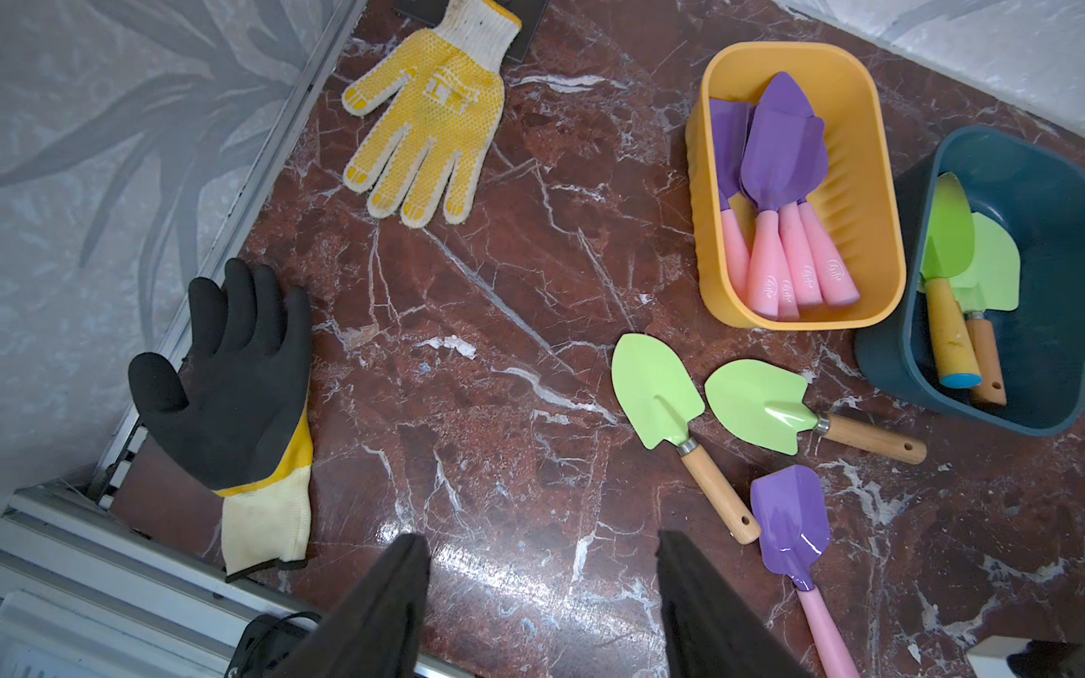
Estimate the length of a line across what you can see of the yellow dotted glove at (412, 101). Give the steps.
True span ~ 14.6 cm
Edges: (352, 83), (495, 127)
Apparent span = sqrt((495 - 352)**2 + (127 - 83)**2) = 150 px
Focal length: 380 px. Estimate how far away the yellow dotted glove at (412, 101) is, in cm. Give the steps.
Depth = focal length * true span / apparent span = 380 * 14.6 / 150 = 37.0 cm
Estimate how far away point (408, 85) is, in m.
0.378
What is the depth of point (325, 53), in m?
0.401
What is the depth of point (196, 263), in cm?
39.0
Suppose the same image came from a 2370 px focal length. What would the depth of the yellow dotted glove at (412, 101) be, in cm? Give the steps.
Depth = focal length * true span / apparent span = 2370 * 14.6 / 150 = 230.7 cm
